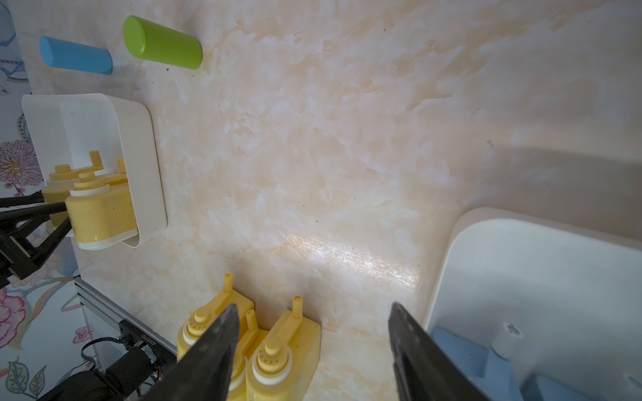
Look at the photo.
Does the spot at pixel x=568, y=122 appear deeper in the image than the spot at pixel x=280, y=184?
no
I'd like the distance from the camera to the spot at pixel x=278, y=308. A rough figure will do. Tell me briefly.
Somewhere near 27 centimetres.
which is deeper the spot at pixel x=96, y=213 or the spot at pixel x=298, y=371
Tell me briefly.
The spot at pixel x=96, y=213, by depth.
Depth check: which is nearer the camera, the spot at pixel x=262, y=206 or the spot at pixel x=232, y=358? Tell me briefly.
The spot at pixel x=232, y=358, it seems.
Between the spot at pixel x=298, y=371 and the spot at pixel x=262, y=206, how far is it? A rough figure will do. Tell me briefly.
About 15 centimetres, straight-line.
If I drew a straight line from the spot at pixel x=568, y=122 to the spot at pixel x=278, y=308, how long would it be? A rough figure will do. Tell me briefly.
That's roughly 29 centimetres.
